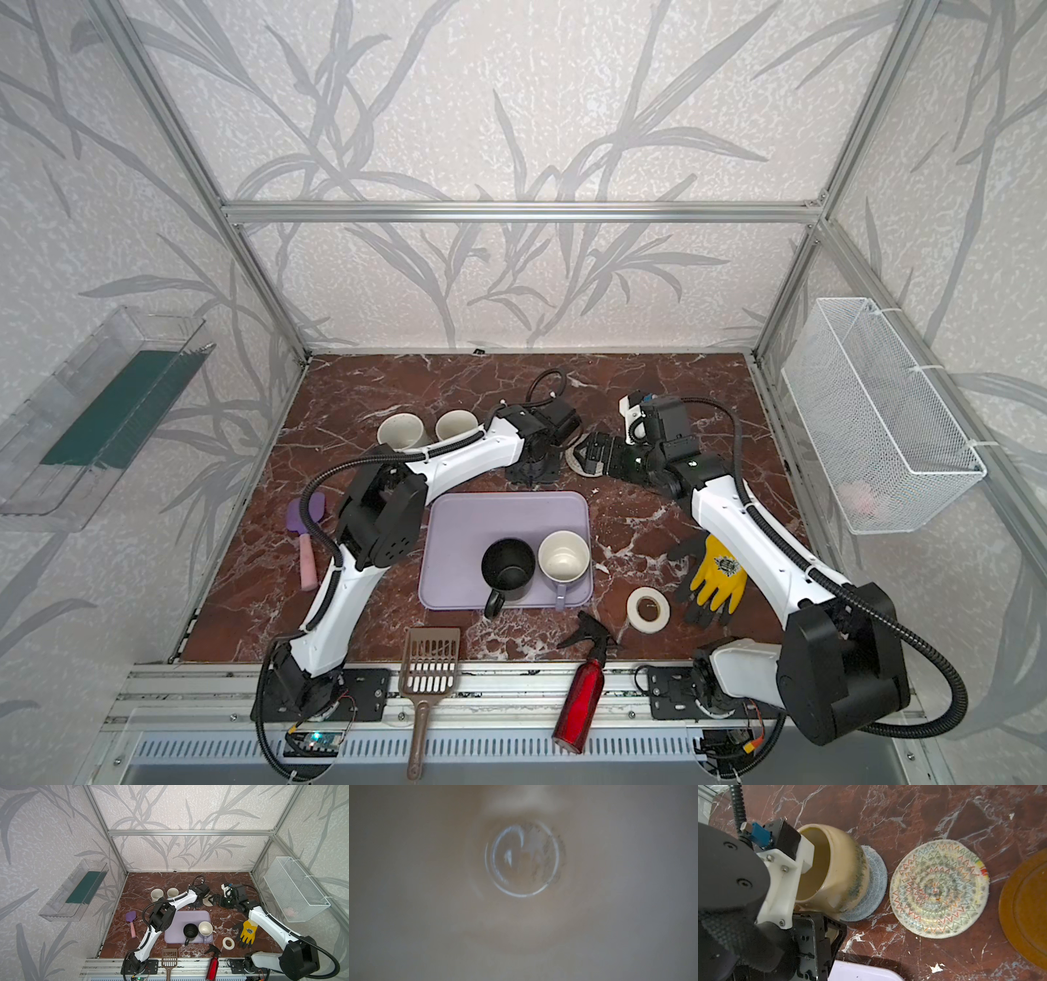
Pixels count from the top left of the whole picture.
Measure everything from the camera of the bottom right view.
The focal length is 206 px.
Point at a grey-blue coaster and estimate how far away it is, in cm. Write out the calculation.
Position in the image: (874, 883)
Opposite edges: (857, 920), (877, 853)
Size in the image = sqrt((877 - 857)^2 + (920 - 853)^2) = 70 px
Physical size: about 9.1 cm
Distance = focal length * physical size / size in the image = 206 * 9.1 / 70 = 26.8 cm
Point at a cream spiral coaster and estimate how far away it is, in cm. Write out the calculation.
Position in the image: (939, 888)
Opposite edges: (901, 861), (977, 919)
Size in the image = sqrt((977 - 901)^2 + (919 - 861)^2) = 96 px
Physical size: about 10.7 cm
Distance = focal length * physical size / size in the image = 206 * 10.7 / 96 = 23.0 cm
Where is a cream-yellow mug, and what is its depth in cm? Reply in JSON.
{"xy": [839, 868], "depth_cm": 21.7}
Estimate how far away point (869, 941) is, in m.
0.278
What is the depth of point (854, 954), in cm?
28.8
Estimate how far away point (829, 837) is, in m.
0.220
